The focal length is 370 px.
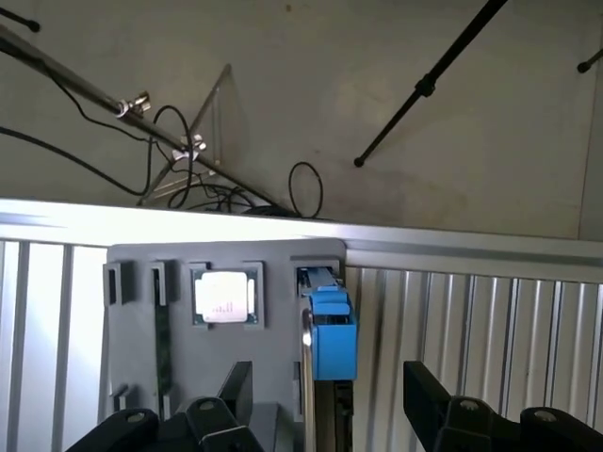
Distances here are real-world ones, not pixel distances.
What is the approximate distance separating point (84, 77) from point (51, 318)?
107.7 cm

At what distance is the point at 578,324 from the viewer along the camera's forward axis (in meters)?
0.334

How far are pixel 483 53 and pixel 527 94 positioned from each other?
0.617ft

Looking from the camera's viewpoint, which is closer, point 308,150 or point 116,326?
point 116,326

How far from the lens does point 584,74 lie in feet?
3.778

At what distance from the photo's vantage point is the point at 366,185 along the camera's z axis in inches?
44.83

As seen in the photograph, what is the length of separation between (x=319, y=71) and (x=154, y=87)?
51.0cm

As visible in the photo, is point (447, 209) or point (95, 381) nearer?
point (95, 381)

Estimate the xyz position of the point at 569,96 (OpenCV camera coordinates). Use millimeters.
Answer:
(844, -421, 1152)

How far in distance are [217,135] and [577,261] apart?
3.274 feet

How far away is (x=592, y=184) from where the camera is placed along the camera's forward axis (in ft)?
3.721

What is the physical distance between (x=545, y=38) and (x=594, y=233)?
2.053 feet

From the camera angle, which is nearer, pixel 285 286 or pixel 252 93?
pixel 285 286

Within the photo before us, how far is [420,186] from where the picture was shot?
1.143m

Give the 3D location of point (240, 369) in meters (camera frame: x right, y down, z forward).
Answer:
(-0.020, 0.047, 0.124)

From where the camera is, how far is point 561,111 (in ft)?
3.779

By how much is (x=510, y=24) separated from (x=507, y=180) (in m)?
0.489

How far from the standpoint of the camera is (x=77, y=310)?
32.9 centimetres

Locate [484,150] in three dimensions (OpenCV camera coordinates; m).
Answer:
(0.573, -0.250, 1.148)

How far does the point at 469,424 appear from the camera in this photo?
0.088 metres

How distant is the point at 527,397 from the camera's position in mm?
333
